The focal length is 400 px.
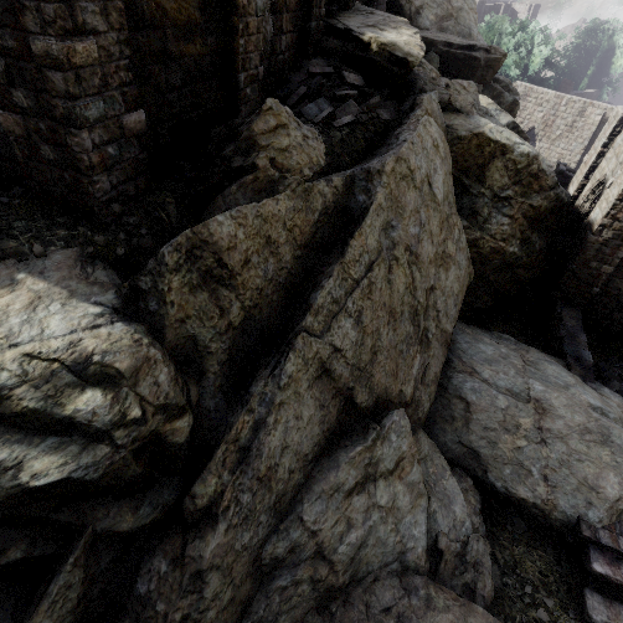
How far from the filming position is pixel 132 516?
477 cm

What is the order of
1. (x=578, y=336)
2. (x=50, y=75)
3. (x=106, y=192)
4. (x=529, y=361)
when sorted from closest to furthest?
1. (x=50, y=75)
2. (x=106, y=192)
3. (x=529, y=361)
4. (x=578, y=336)

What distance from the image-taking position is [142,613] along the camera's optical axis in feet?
15.2

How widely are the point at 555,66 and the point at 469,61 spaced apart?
37.7 metres

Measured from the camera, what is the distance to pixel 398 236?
9164mm

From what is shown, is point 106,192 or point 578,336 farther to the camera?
point 578,336

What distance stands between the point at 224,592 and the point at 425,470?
5507 millimetres

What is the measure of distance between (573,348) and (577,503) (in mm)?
6296

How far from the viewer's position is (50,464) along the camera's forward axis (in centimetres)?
400

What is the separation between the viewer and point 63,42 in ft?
14.7

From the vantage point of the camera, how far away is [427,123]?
34.7ft

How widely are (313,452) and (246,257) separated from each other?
11.4 ft

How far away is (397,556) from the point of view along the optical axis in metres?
7.49

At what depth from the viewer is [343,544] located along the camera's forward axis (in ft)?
22.0

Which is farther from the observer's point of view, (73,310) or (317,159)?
(317,159)

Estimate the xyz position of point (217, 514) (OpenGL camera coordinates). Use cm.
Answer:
(-120, -257, -505)

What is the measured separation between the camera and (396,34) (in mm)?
14038

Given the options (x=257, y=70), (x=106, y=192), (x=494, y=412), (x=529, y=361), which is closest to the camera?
(x=106, y=192)

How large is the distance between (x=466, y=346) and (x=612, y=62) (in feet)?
182

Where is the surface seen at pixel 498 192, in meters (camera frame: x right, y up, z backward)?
(6.59, 4.23, -14.24)

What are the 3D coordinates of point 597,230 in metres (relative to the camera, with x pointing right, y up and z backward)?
(10.19, 2.93, -14.49)

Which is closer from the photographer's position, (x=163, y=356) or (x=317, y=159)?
(x=163, y=356)

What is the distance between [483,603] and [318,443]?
189 inches
